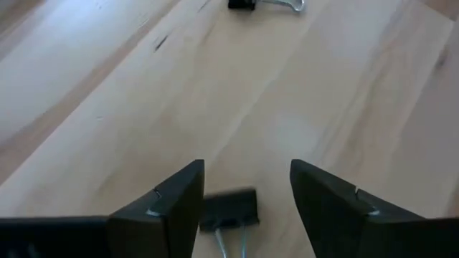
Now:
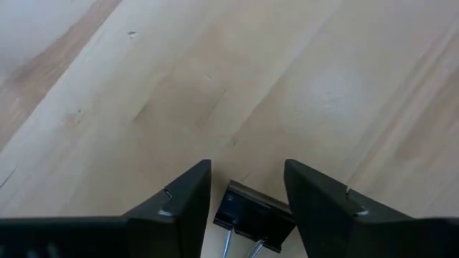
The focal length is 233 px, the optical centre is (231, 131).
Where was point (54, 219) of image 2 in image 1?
on the gripper
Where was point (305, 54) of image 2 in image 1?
[244, 130]
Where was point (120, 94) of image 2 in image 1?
[89, 167]
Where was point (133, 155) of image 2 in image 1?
hidden
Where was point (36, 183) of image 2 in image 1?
out of view
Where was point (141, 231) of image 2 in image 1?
on the gripper
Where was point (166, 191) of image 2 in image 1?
on the gripper
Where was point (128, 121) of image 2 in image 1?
[94, 191]
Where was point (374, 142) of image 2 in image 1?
hidden
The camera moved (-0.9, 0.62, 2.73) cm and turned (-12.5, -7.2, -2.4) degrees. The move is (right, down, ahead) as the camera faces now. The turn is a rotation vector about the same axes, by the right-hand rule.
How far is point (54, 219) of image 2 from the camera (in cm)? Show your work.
Same point in image 1: it moves with the camera, so can't triangulate
Depth ≈ 3.4 cm
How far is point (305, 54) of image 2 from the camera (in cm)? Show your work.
Same point in image 1: (244, 130)
Lens distortion: small
Without the rotation = (244, 130) rotated by (12.5, 7.2, 2.4) degrees = (276, 79)
Parallax in x = 276 − 305 = -29 px
Pixels from centre = 276 − 231 = 45 px
Depth = (focal length × move right − pixels from centre × move ahead) ÷ parallax = (233 × (-0.9) − 45 × 2.73) ÷ (-29) = (-209.7 − 122.85) ÷ (-29) = -332.55 ÷ (-29) = 11.5 cm
